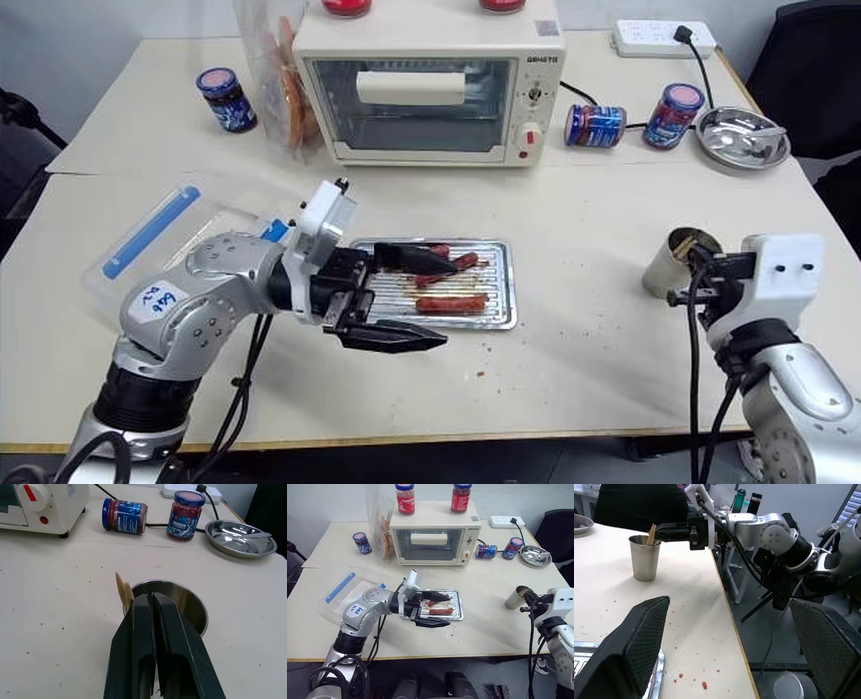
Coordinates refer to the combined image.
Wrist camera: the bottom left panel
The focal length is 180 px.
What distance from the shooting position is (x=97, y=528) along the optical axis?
1.319ft

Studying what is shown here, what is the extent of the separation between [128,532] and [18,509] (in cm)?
20.4

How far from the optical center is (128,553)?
347 mm

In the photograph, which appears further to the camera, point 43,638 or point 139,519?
point 139,519

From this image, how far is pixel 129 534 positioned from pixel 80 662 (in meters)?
0.30

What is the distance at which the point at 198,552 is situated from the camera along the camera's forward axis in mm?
374

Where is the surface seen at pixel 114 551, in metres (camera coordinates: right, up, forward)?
(-0.052, 0.080, 0.350)

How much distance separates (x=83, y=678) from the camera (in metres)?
0.17

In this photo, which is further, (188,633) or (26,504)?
(26,504)

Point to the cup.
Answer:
(190, 604)

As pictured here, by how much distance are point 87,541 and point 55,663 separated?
252 millimetres

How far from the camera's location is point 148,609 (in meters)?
0.07

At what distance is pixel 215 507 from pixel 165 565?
362mm

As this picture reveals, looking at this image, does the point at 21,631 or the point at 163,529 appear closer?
the point at 21,631

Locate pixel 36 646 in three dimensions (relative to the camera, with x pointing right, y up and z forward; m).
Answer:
(-0.116, -0.061, 0.194)

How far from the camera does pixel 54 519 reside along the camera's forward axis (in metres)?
0.29

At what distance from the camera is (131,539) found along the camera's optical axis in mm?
386

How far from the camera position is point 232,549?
34.8 centimetres
